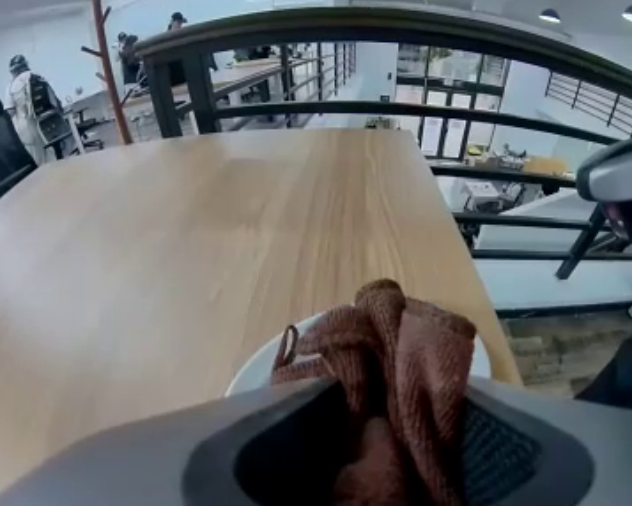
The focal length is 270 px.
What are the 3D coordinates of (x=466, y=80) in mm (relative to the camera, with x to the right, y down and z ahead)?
(3317, -4102, 4879)

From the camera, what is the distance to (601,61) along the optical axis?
13.59 inches

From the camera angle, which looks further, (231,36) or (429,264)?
(231,36)

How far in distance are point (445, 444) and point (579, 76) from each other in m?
0.884

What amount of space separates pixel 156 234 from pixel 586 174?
427 mm

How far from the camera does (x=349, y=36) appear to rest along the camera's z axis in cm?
49.6

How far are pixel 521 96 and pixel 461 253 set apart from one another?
7.309 m

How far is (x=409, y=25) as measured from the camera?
44.3 centimetres

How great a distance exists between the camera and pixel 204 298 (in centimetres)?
24.2

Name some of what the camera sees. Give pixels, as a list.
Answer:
- cloth (393, 383)

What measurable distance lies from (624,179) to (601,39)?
6843 millimetres

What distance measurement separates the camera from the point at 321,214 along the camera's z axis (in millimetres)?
317

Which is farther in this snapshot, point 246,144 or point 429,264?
point 246,144

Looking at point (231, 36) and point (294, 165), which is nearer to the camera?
point (294, 165)

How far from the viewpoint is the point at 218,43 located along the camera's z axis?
0.563m

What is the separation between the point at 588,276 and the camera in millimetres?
924

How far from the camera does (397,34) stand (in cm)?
46.8

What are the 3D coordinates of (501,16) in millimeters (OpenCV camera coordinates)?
(3414, -4837, 3381)
